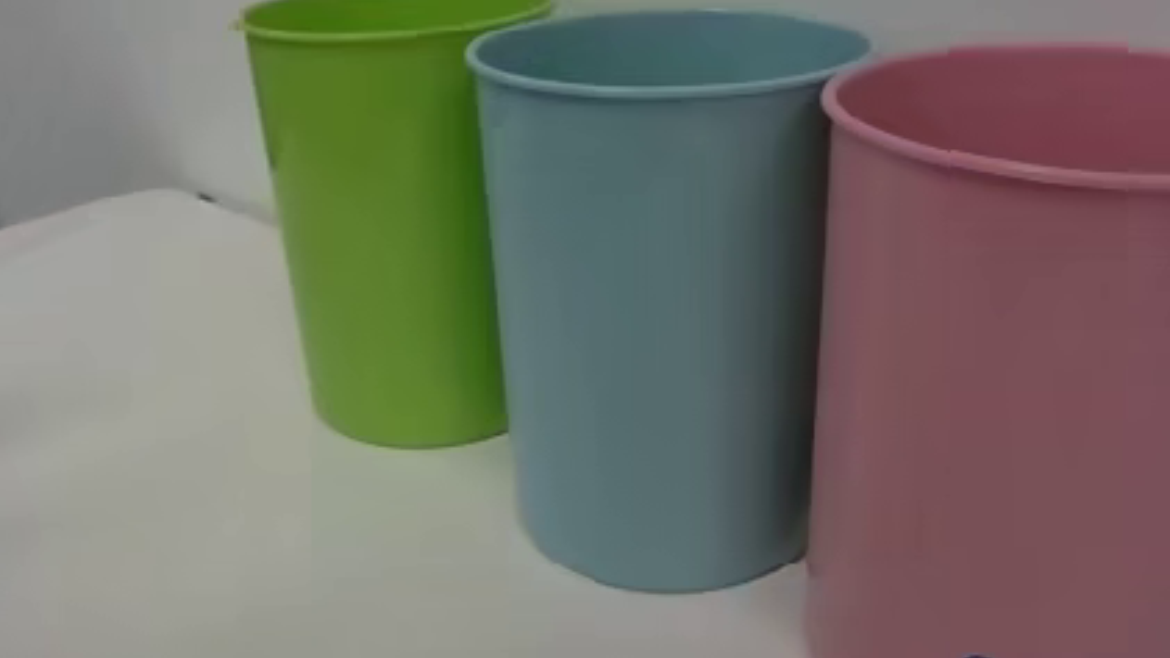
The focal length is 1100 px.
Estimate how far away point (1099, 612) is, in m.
0.34
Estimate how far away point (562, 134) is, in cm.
39.2
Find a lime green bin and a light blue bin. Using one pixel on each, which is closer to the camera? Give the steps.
Lime green bin: at (371, 142), depth ~ 51.3 cm
Light blue bin: at (660, 234), depth ~ 39.7 cm
Comparison: 39.7 < 51.3
Answer: light blue bin
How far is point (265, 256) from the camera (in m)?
0.87
